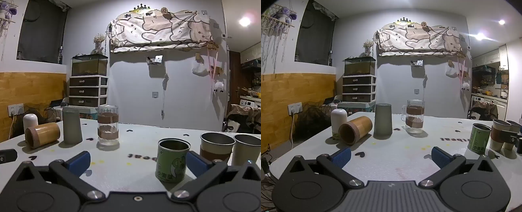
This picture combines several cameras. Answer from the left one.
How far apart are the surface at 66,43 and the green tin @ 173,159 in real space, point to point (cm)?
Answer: 172.0 cm
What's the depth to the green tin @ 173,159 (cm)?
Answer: 27.1 cm
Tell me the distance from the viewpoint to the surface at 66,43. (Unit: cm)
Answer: 151.8 cm
